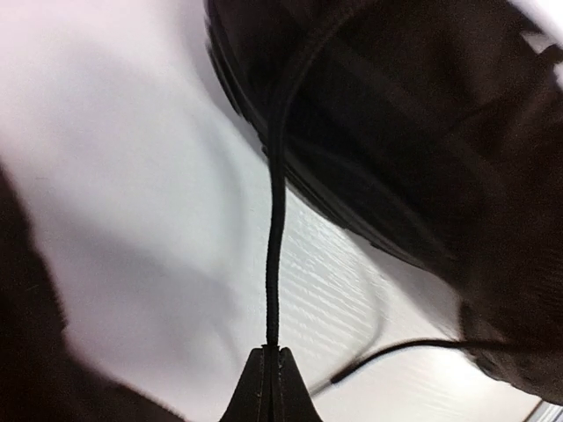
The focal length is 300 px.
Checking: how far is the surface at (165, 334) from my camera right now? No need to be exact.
13 cm.

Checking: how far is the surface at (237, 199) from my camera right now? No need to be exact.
13 cm.

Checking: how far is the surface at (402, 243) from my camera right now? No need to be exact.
9 cm.

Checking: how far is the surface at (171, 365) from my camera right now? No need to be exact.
13 cm.

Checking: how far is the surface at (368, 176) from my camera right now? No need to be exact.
8 cm.

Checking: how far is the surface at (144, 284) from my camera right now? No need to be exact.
13 cm.

